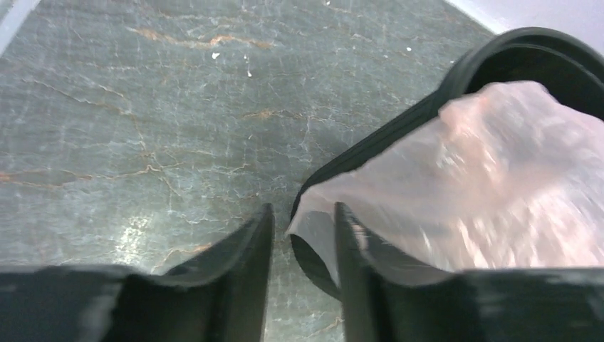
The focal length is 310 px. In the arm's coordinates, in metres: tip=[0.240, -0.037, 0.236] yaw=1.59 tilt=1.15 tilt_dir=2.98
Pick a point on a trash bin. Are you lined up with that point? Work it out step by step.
Trash bin: pixel (533, 53)
Going straight down, the gripper lands at: (230, 230)
Gap right in the image ≈ 0.151 m
Gap up in the image ≈ 0.103 m
Image right, in the arm's axes = (cos(yaw), sin(yaw)) = (cos(1.59), sin(1.59)) = (-0.019, 1.000)
Image up, in the arm's axes = (-sin(yaw), cos(yaw)) = (-1.000, -0.019)
Move = gap right × image right + gap up × image up = 0.151 × (-0.019, 1.000) + 0.103 × (-1.000, -0.019) = (-0.106, 0.149) m
Goal = tip + move = (0.240, -0.037) + (-0.106, 0.149) = (0.134, 0.112) m
Distance to move = √((-0.106)² + 0.149²) = 0.183 m
Lined up (within 0.02 m)? 0.183 ≥ 0.02, so no
